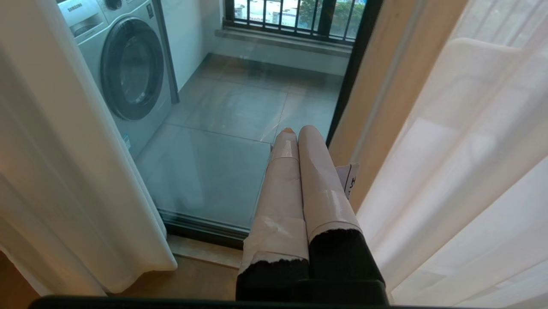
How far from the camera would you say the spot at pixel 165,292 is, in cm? 112.2 cm
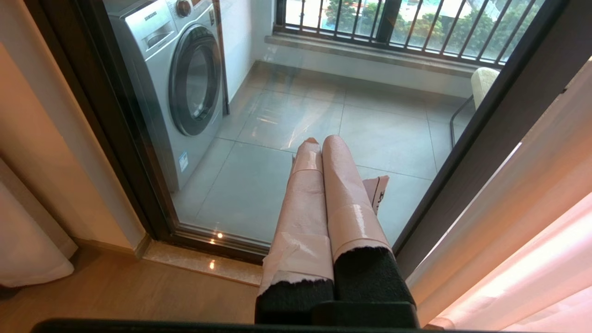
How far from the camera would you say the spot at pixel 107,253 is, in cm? 124.6 cm
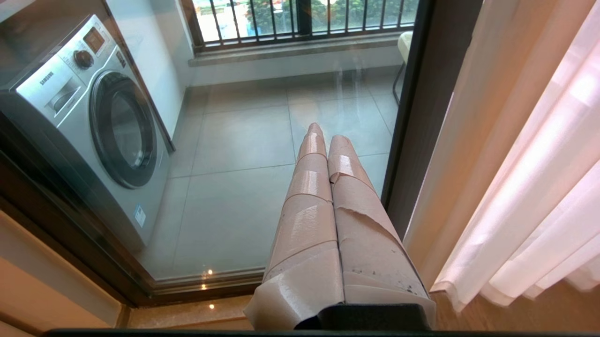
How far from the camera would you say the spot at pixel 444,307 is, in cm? 112.5 cm
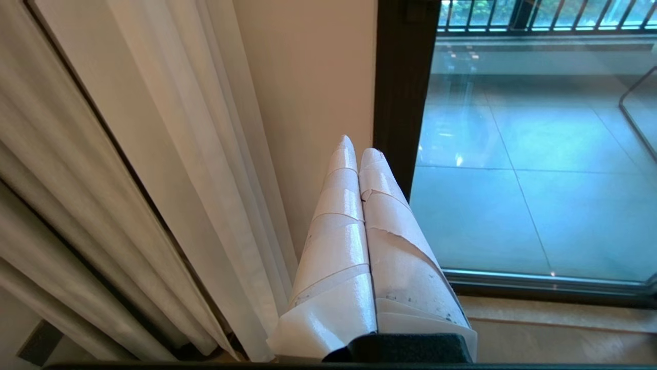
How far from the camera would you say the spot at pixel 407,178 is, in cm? 85.7 cm
